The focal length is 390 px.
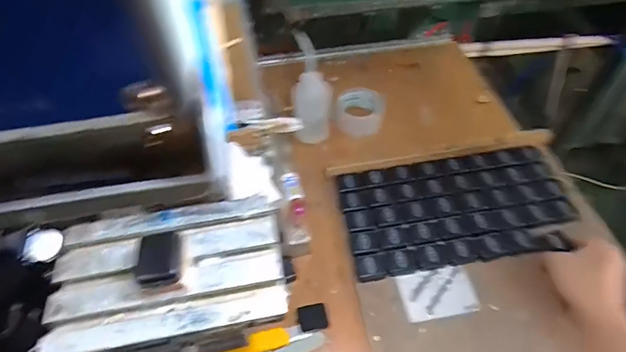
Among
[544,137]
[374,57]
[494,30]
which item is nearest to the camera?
[544,137]

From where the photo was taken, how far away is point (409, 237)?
0.58m

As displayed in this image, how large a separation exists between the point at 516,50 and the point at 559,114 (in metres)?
1.00

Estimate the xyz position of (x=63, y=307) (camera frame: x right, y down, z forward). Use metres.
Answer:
(-0.207, 0.110, 0.323)

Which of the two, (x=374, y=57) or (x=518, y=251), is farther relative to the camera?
(x=374, y=57)

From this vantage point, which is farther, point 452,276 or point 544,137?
point 544,137

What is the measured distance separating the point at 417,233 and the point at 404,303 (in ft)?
0.36

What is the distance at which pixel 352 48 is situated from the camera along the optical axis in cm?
89.1

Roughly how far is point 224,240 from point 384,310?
270mm

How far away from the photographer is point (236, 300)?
32.8cm

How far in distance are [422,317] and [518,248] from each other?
0.582ft

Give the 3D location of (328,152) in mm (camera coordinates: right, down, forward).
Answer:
(28, -44, 721)

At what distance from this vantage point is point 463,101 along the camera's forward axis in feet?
2.62

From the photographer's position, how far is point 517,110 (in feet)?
5.38

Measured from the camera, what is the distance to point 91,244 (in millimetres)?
357

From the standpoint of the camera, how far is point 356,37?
2.910 ft

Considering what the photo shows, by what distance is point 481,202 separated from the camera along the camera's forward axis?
622mm

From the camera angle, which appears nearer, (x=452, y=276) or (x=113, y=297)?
(x=113, y=297)

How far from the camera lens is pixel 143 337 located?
30.8cm

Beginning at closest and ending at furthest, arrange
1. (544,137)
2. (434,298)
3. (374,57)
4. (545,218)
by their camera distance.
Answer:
1. (434,298)
2. (545,218)
3. (544,137)
4. (374,57)

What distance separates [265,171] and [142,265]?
0.715ft

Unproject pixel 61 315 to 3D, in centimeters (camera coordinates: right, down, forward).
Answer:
(-20.4, 11.3, 31.7)

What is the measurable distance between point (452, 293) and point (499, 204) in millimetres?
172
